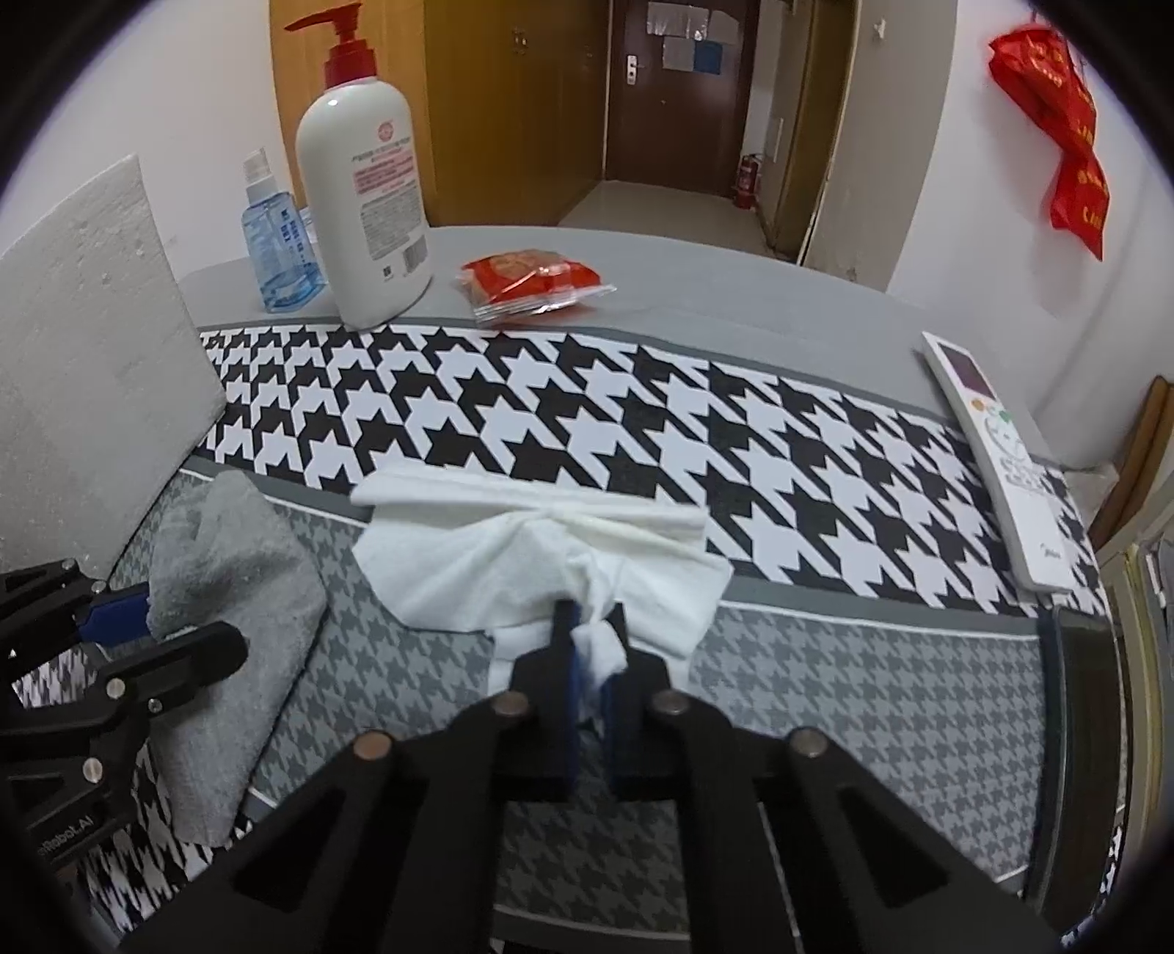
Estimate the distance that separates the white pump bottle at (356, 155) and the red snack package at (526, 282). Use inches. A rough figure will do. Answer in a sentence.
The red snack package at (526, 282) lies at a distance from the white pump bottle at (356, 155) of about 5 in.

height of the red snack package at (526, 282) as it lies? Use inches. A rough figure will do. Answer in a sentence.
As it sits, the red snack package at (526, 282) is 1 in tall.

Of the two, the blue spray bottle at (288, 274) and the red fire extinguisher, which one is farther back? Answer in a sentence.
Seen from the camera, of the blue spray bottle at (288, 274) and the red fire extinguisher the further one is the red fire extinguisher.

